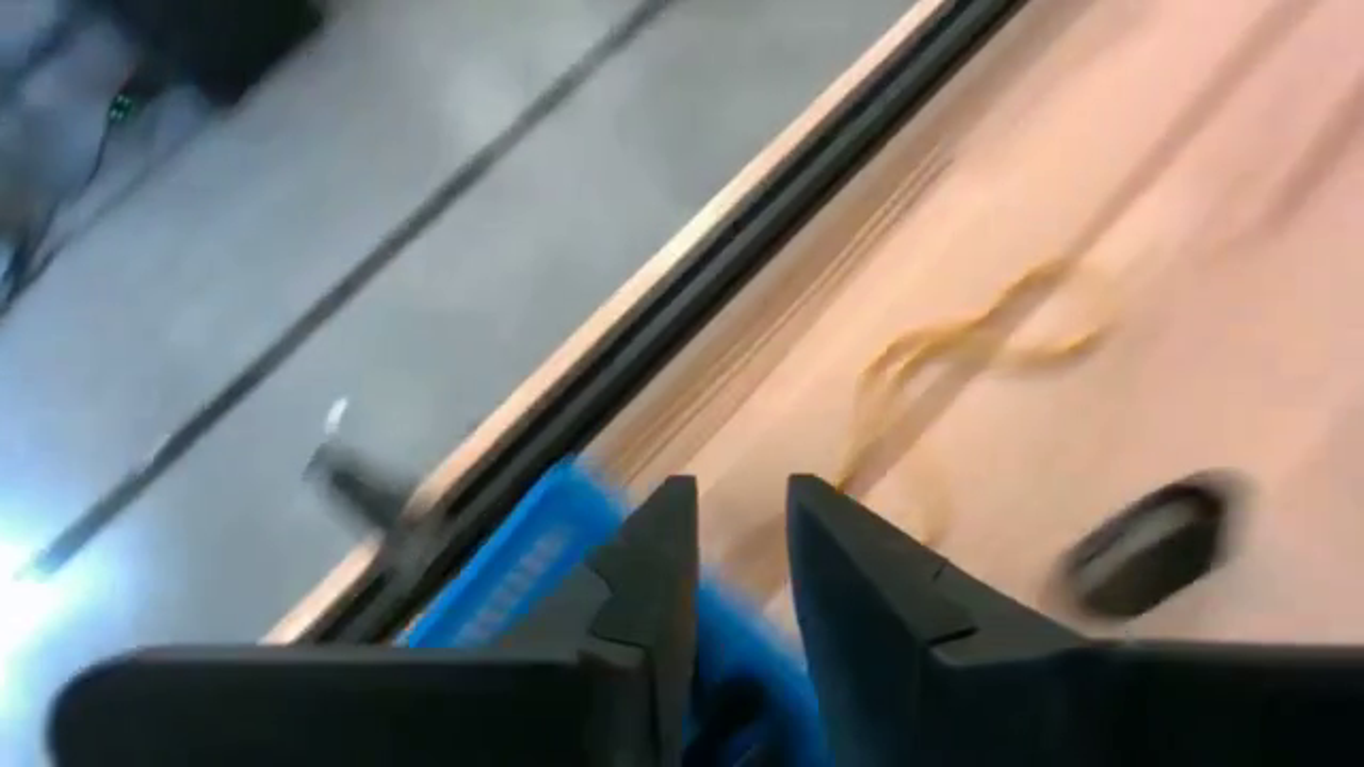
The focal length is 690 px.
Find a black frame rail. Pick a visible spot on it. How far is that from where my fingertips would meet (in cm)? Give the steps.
Where the fingertips would meet: pixel (750, 510), depth ≈ 11.0 cm
Black frame rail: pixel (429, 550), depth ≈ 24.8 cm
Ahead = object depth - fingertip depth = 24.8 - 11.0 = 13.8 cm
Right of the fingertips ≈ -10.3 cm
Down from the fingertips ≈ 3.9 cm
Total distance = sqrt(ahead^2 + right^2 + down^2) = sqrt(13.8^2 + (-10.3)^2 + 3.9^2) = 17.7 cm
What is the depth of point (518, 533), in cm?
20.9
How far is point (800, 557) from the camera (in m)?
0.10
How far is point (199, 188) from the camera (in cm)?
201.7
